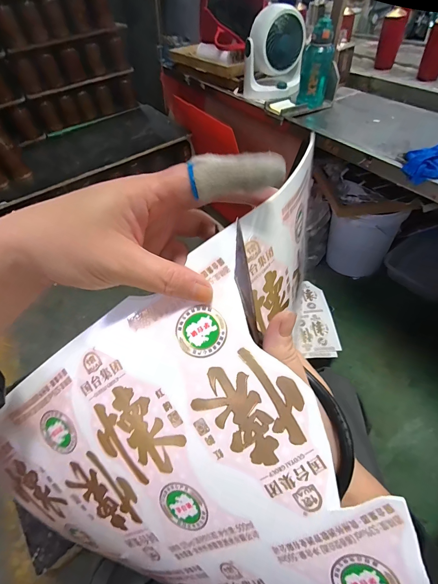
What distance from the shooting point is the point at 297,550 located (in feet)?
0.565

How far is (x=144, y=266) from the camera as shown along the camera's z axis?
178mm

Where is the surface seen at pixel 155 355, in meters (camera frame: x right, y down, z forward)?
(-0.042, 0.042, 0.199)

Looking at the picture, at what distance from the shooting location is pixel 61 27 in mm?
1453

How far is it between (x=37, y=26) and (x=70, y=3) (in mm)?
190

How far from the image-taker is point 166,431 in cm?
19.3

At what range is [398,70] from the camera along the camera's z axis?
1203 mm

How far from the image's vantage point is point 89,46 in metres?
1.555

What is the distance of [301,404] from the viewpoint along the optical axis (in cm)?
17.3

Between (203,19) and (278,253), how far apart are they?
5.179 feet

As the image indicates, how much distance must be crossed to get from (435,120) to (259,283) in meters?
1.134

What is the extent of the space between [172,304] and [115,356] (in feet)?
0.177

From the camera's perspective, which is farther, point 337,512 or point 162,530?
point 162,530

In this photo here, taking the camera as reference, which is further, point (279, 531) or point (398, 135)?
point (398, 135)

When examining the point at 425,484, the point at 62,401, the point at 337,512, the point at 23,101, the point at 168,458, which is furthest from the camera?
the point at 23,101

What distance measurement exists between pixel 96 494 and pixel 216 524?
97mm

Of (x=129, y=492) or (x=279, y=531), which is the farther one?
(x=129, y=492)

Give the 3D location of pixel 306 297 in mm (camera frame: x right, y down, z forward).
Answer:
(362, 24, 1246)

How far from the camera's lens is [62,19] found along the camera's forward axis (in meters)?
1.433

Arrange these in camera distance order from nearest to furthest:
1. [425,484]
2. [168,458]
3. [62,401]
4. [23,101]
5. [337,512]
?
[337,512] < [168,458] < [62,401] < [425,484] < [23,101]

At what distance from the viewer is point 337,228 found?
128.5cm

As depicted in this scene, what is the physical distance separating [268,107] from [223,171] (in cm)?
108.3

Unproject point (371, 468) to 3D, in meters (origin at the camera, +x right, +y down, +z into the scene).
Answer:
(0.249, 0.289, 0.489)
